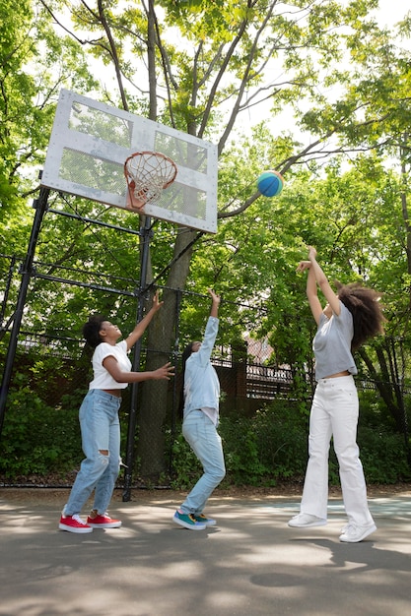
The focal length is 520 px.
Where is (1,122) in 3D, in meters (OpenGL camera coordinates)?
(-5.31, 4.83, -13.64)

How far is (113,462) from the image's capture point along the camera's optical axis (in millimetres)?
4586

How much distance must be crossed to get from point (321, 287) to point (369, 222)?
13.0m

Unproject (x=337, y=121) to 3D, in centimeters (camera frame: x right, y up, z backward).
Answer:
(295, 417, -1170)

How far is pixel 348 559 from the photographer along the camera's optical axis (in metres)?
3.18

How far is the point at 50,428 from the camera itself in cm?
982

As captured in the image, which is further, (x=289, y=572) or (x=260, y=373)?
(x=260, y=373)

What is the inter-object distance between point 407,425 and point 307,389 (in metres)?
4.95

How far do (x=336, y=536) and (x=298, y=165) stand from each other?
16.2 m

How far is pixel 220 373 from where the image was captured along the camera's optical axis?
14172 millimetres

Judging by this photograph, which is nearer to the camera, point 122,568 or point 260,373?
point 122,568

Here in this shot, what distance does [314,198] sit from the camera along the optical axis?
16438 millimetres

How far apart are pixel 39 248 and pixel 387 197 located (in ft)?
34.6

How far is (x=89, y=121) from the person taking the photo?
7.64 metres

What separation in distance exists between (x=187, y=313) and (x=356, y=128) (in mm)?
5593

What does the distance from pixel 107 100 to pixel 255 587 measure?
14.4m

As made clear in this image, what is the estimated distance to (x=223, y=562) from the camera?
3090 millimetres

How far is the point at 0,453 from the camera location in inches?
358

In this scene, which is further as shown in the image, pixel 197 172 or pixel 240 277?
pixel 240 277

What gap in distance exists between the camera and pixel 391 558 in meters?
3.24

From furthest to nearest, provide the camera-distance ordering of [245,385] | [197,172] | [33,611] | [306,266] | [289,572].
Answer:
[245,385] > [197,172] > [306,266] > [289,572] > [33,611]

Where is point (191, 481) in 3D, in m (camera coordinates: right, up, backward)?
(-0.26, -3.26, -9.84)

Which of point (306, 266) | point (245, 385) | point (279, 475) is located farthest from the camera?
point (245, 385)
